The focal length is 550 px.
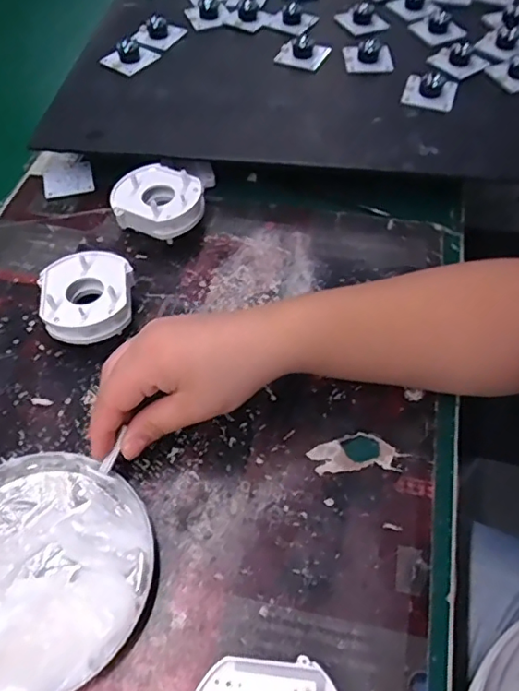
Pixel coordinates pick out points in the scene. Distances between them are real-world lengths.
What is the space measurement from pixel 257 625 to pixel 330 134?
383 millimetres

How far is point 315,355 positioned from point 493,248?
0.96m

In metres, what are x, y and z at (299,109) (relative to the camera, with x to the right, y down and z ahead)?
(0.036, -0.214, 0.496)

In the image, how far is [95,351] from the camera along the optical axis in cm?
38.8

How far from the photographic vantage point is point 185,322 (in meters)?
0.31

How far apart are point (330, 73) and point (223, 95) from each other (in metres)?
0.11

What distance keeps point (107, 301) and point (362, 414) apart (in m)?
0.18

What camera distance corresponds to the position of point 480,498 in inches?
33.11

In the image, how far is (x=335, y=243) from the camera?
446 millimetres

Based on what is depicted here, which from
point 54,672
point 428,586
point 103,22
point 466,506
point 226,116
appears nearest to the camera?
point 54,672

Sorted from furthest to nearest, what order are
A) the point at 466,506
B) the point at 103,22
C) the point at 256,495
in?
the point at 466,506 → the point at 103,22 → the point at 256,495

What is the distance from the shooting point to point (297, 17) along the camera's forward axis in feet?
1.90

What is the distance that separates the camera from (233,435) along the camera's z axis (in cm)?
35.0

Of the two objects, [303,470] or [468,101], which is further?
[468,101]

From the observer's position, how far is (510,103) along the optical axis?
503 mm

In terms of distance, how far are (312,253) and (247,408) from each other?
148 millimetres

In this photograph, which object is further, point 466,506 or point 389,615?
point 466,506

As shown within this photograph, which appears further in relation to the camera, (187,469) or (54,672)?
(187,469)

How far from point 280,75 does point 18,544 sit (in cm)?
46.1

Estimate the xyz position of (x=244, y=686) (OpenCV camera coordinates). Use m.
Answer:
(-0.007, 0.148, 0.236)

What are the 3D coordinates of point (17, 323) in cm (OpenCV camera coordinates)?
(-17.8, -1.6, 40.1)

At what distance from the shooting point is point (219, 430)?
351 mm

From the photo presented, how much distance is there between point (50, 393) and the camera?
0.37 metres
